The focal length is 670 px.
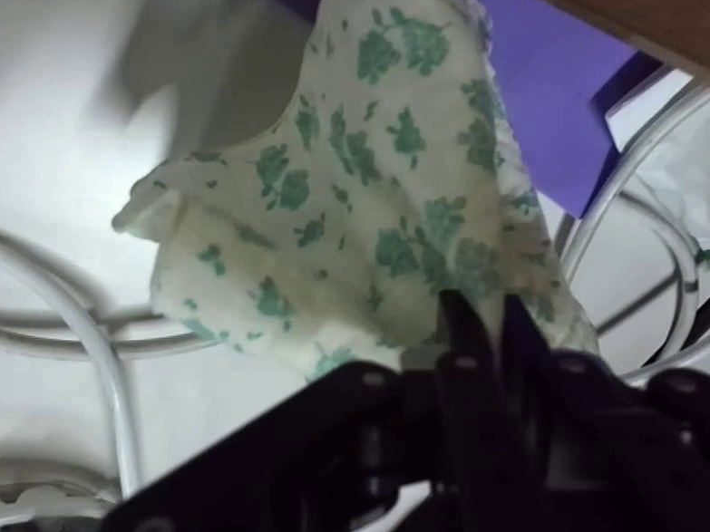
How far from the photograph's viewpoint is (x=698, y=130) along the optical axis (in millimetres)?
326

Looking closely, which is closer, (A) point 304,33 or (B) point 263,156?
(B) point 263,156

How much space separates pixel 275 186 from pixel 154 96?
9.0 centimetres

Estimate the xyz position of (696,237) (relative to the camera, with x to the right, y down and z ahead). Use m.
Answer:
(0.186, -0.015, 0.359)

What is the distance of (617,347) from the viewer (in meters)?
0.398

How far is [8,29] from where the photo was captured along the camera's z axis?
232 millimetres

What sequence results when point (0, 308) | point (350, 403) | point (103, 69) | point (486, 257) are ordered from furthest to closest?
point (0, 308), point (103, 69), point (486, 257), point (350, 403)

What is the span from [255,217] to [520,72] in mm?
164

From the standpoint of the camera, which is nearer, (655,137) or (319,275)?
(319,275)

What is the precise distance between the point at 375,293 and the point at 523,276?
0.038 meters

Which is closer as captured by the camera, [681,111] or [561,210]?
[681,111]

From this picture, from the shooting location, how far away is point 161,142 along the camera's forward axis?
265mm

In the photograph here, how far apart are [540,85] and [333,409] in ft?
0.775

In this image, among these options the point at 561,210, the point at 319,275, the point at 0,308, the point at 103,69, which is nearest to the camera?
the point at 319,275

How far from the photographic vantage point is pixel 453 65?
0.536ft

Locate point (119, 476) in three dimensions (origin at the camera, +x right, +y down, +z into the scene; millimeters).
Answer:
(-116, 104, 330)

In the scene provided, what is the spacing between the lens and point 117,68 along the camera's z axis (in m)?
0.248

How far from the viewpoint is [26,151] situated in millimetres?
251

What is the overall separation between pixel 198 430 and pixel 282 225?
0.181 metres

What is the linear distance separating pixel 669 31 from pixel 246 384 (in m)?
0.246

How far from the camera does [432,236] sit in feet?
0.535

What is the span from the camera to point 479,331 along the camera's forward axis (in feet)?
0.479

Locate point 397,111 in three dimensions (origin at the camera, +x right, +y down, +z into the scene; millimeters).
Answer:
(11, -40, 171)
